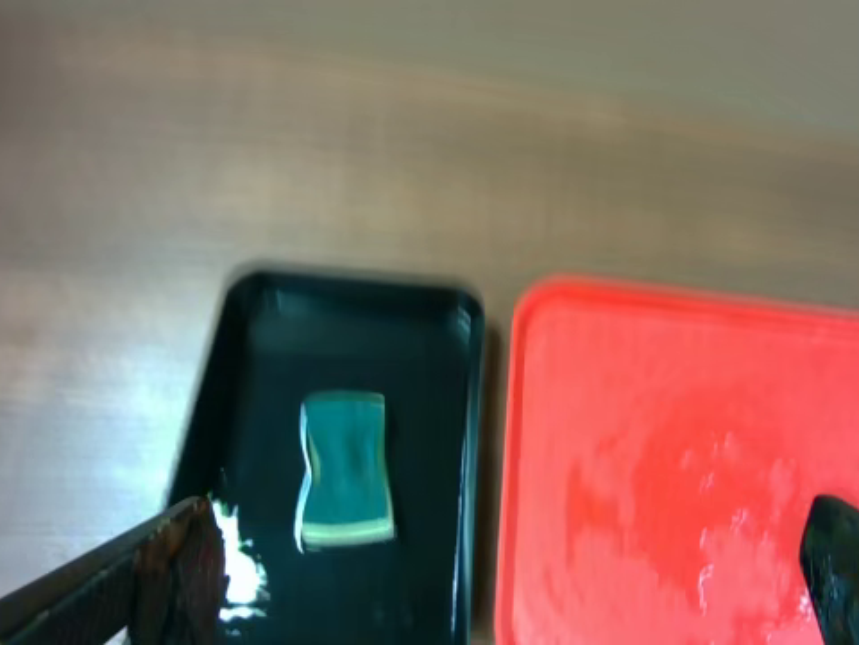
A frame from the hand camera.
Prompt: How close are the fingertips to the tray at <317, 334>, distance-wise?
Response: 37.6 cm.

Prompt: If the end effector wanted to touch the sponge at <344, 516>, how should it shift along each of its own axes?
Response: Left: 10.7 cm, down: 19.6 cm, forward: 20.2 cm.

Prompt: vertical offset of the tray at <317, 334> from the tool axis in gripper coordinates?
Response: Down: 12.8 cm.

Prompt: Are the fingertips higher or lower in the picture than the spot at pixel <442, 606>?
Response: Higher.

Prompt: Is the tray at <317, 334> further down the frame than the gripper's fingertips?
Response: No.

